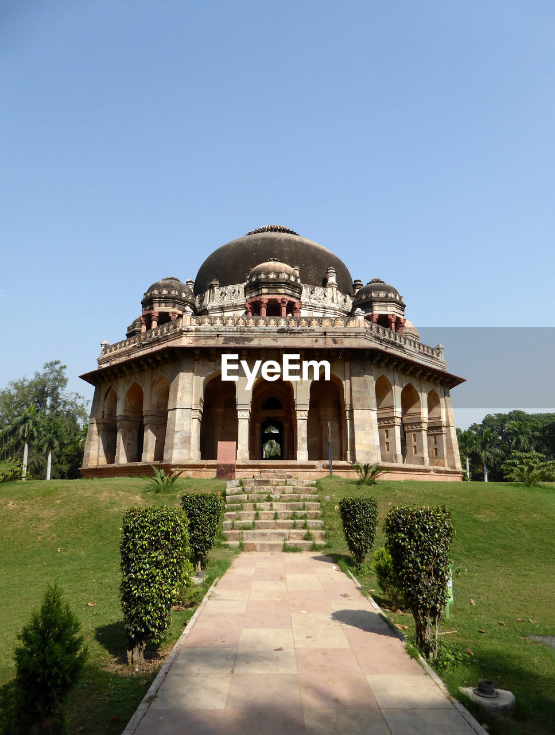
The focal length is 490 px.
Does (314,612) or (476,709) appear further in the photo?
(314,612)

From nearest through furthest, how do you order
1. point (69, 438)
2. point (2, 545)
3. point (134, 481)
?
point (2, 545) < point (134, 481) < point (69, 438)

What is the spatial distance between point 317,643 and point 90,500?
29.0ft

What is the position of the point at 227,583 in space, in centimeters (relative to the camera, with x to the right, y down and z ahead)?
(-77, 332, 751)

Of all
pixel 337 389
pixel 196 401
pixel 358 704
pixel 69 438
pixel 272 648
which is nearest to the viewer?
pixel 358 704

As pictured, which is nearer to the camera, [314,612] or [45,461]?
[314,612]

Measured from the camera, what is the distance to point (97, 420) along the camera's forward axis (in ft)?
81.7

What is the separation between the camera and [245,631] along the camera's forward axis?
5395 mm

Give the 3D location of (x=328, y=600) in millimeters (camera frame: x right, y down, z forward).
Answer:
(686, 3161, 6613)

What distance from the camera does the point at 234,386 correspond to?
2392 cm

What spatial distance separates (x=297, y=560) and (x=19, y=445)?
144 feet

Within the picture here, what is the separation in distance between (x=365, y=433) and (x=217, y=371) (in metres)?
6.52

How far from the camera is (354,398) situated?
19.8 meters

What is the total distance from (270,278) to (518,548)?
56.2ft

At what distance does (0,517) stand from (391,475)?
13.7 metres

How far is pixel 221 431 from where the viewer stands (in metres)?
24.2

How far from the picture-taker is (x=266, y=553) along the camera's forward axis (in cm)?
975

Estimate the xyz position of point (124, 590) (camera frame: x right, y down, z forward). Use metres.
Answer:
(-1.58, 2.30, 5.03)

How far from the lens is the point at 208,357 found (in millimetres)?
20250

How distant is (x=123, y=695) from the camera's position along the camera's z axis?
415cm

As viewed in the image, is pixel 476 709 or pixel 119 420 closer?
pixel 476 709

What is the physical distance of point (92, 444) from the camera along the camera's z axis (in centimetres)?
2466

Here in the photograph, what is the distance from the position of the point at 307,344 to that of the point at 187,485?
842cm
